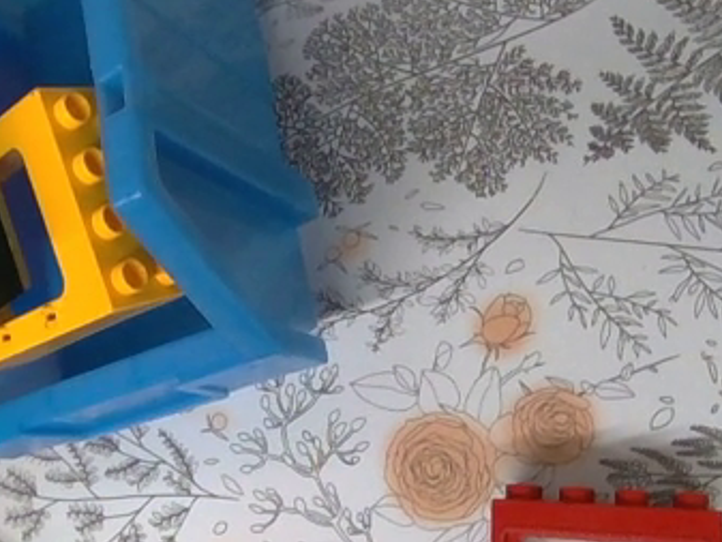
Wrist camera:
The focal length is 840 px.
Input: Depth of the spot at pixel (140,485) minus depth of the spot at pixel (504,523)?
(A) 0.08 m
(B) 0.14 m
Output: (A)
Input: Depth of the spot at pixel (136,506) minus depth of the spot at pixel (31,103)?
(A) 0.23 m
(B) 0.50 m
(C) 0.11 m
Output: (C)
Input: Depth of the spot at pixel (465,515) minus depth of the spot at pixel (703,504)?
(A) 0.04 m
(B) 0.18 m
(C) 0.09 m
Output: (A)
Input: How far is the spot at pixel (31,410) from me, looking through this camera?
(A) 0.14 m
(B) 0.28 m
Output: (B)
